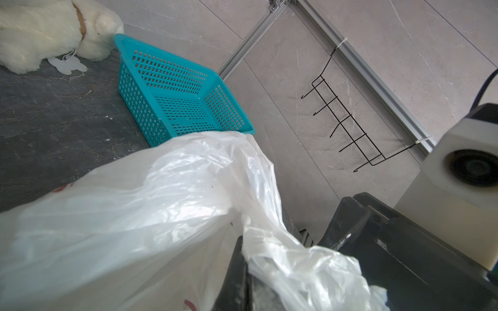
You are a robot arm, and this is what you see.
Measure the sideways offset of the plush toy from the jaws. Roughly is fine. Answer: Something like 13 in left.
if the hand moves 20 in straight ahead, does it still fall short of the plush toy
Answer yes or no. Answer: no
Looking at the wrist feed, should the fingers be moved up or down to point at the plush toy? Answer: The answer is up.
